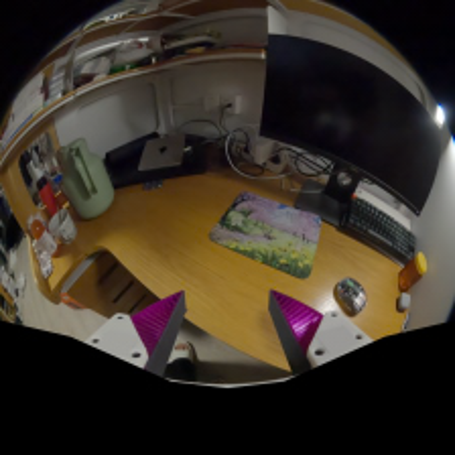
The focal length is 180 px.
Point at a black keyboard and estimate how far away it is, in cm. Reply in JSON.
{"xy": [378, 220], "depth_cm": 40.5}
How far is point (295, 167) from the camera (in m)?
0.632
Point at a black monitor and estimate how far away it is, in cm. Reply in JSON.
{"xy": [346, 112], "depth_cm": 27.3}
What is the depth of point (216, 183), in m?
0.592
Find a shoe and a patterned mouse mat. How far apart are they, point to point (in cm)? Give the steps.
Shoe: at (183, 354), depth: about 77.5 cm
Patterned mouse mat: at (269, 230), depth: about 46.0 cm
Gap in the image plane: about 78.6 cm
Depth gap = 77.5 - 46.0 = 31.5 cm
Straight-line distance = sqrt(gap in the image plane^2 + depth gap^2) = sqrt(78.6^2 + 31.5^2) = 84.7 cm
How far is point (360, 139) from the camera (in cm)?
29.2
